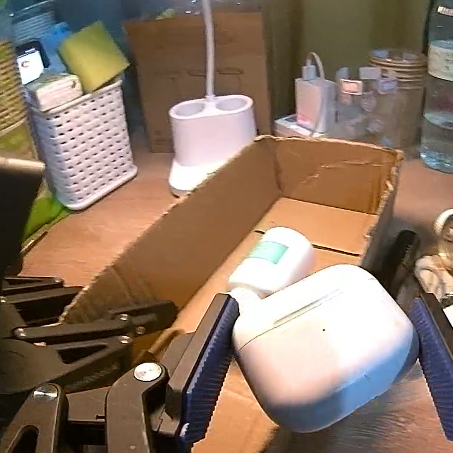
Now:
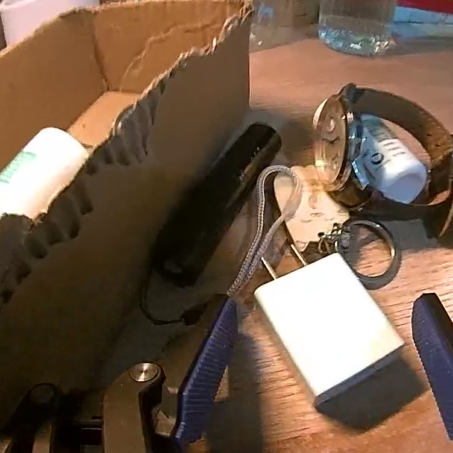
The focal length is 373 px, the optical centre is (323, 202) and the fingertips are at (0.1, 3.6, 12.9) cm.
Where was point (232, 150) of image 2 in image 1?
[393, 248]
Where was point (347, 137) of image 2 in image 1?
out of view
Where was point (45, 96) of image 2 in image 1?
[242, 196]
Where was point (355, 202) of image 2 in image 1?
out of view
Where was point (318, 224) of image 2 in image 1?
[444, 288]
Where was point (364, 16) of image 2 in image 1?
out of view
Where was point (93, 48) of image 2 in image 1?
[274, 166]
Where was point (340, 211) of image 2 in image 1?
out of view
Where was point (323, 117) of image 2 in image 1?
[444, 226]
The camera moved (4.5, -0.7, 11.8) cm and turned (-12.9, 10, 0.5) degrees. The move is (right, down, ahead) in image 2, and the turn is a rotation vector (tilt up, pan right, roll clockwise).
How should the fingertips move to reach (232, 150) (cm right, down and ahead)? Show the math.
Match in image 1: (393, 248)
Lens distortion: small
With the camera's turn undone = (393, 248) rotated by (12.9, -10, -0.5) degrees = (327, 163)
Disparity in x = 327 − 232 = 95 px
Pixels from centre = 327 − 323 = 4 px
Depth = (focal length × move right − pixels from centre × move ahead) ÷ disparity = (373 × 4.5 − 4 × 11.8) ÷ 95 = (1678.5 − 47.2) ÷ 95 = 1631.3 ÷ 95 = 17.2 cm
Right of the camera = (x − centre x) × depth ÷ focal length = (232 − 323) × 17.2 ÷ 373 = -4.2 cm
Down from the camera = (y − centre y) × depth ÷ focal length = (150 − 202) × 17.2 ÷ 373 = -2.4 cm
From the fingertips = (right, down, depth) − fingertips = (-4.2, -2.4, 17.2) − (0.1, 3.6, 12.9) = (-4.3, -6.0, 4.3) cm
If I closed now, would that point be between the fingertips? no
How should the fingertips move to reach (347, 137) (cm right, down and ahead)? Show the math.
Match in image 1: out of view, so can't triangulate
Estimated depth ≈ 13.9 cm
Right of the camera = (x − centre x) × depth ÷ focal length = (347 − 323) × 13.9 ÷ 373 = 0.9 cm
Down from the camera = (y − centre y) × depth ÷ focal length = (137 − 202) × 13.9 ÷ 373 = -2.4 cm
From the fingertips = (right, down, depth) − fingertips = (0.9, -2.4, 13.9) − (0.1, 3.6, 12.9) = (0.8, -6.0, 1.0) cm
If I closed now, would that point be between the fingertips? no
